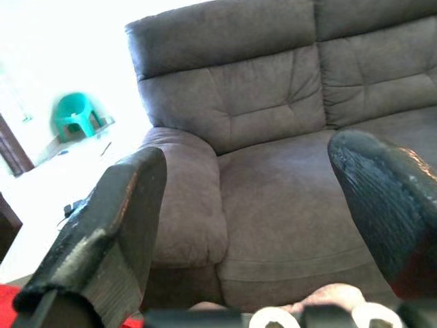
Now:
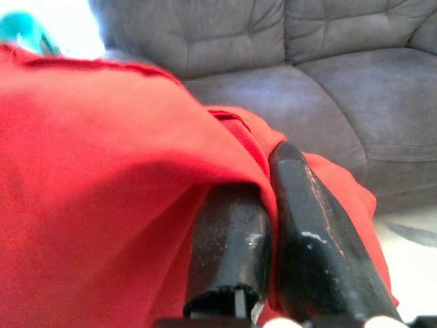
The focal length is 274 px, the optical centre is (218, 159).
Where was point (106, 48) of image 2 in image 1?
[155, 127]
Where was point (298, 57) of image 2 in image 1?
[340, 121]
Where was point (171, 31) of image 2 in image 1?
[214, 108]
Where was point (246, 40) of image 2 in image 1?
[286, 110]
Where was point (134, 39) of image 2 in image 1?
[181, 117]
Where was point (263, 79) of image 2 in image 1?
[308, 147]
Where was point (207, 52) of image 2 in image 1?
[250, 124]
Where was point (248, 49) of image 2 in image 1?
[289, 118]
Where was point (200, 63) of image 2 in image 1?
[243, 134]
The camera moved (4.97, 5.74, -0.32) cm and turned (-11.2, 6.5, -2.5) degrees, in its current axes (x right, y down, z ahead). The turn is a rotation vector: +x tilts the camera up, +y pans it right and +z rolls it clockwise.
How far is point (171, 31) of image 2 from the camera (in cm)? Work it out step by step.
Match in image 1: (214, 108)
Lens distortion: small
Corrected for the turn = (214, 108) rotated by (11.2, -6.5, 2.5) degrees = (185, 48)
Shift in y = 48 − 31 = 17 px
Pixels from centre = 48 − 159 = -111 px
Depth = (focal length × move down − pixels from centre × move ahead) ÷ shift = (274 × 5.74 − (-111) × (-0.32)) ÷ 17 = (1572.76 − 35.52) ÷ 17 = 1537.24 ÷ 17 = 90.4 cm
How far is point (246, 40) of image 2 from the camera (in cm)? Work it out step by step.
Match in image 1: (286, 110)
Lens distortion: small
Corrected for the turn = (286, 110) rotated by (11.2, -6.5, 2.5) degrees = (260, 56)
Shift in y = 56 − 40 = 16 px
Pixels from centre = 56 − 159 = -103 px
Depth = (focal length × move down − pixels from centre × move ahead) ÷ shift = (274 × 5.74 − (-103) × (-0.32)) ÷ 16 = (1572.76 − 32.96) ÷ 16 = 1539.8 ÷ 16 = 96.2 cm
